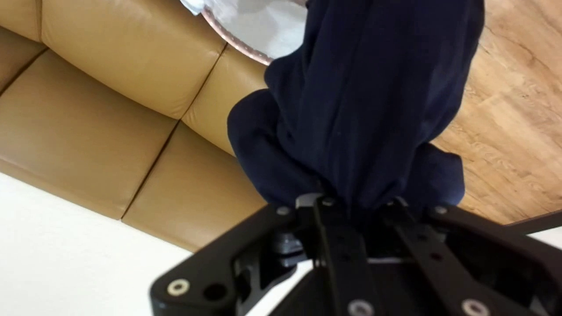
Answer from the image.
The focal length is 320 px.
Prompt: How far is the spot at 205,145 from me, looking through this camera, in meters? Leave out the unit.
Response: 1.41

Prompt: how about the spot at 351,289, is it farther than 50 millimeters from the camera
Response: Yes

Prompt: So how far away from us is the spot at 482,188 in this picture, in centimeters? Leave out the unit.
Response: 199

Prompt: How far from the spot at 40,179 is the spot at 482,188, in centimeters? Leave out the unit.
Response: 227

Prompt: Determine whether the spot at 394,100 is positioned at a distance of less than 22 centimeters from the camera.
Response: Yes

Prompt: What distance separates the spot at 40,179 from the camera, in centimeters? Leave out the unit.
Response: 119

